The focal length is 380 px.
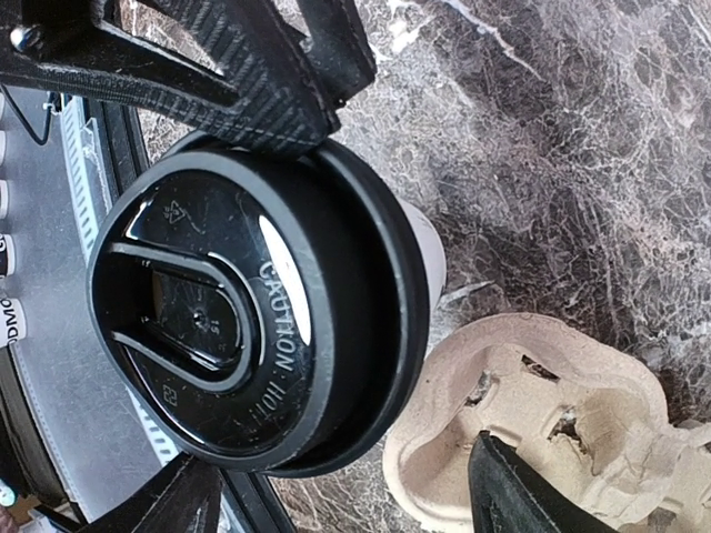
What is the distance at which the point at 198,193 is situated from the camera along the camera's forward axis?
2.67 inches

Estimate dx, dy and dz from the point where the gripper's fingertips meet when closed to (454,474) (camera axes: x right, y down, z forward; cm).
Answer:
(5.0, 4.3, 5.8)

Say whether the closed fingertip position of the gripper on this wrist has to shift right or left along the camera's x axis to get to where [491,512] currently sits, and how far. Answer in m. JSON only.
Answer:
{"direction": "right", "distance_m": 0.038}

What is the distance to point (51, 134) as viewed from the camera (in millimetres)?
323

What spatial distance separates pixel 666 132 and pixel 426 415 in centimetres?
16.0

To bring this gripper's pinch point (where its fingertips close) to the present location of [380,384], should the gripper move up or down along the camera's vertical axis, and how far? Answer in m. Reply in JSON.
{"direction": "up", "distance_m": 0.030}

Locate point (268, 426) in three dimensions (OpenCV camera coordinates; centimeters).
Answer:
(-1.5, 3.0, 6.7)

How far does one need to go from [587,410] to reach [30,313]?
590 millimetres

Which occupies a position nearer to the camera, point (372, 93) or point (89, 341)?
point (372, 93)

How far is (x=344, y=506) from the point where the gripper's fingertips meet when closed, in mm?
155

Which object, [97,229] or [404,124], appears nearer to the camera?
[404,124]

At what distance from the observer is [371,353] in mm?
66

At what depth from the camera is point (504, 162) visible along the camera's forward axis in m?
0.154

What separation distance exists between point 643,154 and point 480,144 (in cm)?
7.7

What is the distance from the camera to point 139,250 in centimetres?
7.4

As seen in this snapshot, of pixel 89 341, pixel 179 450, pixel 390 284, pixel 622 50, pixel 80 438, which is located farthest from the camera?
pixel 80 438

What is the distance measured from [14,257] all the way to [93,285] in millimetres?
522

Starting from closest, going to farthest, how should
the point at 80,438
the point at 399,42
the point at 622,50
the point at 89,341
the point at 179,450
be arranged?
the point at 622,50, the point at 399,42, the point at 179,450, the point at 89,341, the point at 80,438

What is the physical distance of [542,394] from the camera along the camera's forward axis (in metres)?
0.153

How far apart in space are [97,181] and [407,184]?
0.272 meters

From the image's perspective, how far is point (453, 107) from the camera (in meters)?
0.160

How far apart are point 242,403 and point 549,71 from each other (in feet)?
0.573

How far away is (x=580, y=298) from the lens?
0.478 ft

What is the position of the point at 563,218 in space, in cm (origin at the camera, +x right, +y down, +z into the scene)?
(9.5, -2.1, 14.6)

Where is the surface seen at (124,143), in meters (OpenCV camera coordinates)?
(-0.177, -0.099, 0.261)

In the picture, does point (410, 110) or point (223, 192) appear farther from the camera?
point (410, 110)

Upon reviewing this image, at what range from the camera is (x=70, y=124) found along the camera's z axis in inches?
11.83
